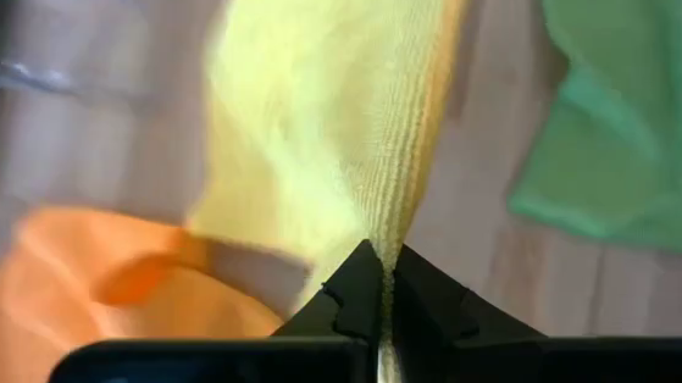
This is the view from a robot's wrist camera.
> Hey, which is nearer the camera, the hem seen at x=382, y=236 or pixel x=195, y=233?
hem seen at x=382, y=236
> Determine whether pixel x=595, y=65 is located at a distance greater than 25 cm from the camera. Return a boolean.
true
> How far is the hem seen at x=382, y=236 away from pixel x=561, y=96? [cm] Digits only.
29.3
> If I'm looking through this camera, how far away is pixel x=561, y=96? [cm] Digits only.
31.7
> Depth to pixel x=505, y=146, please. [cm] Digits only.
32.2
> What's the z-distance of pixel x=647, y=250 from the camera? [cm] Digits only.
31.6
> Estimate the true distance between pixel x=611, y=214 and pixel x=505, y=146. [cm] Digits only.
10.0
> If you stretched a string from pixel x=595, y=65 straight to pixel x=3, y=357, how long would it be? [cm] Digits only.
54.9
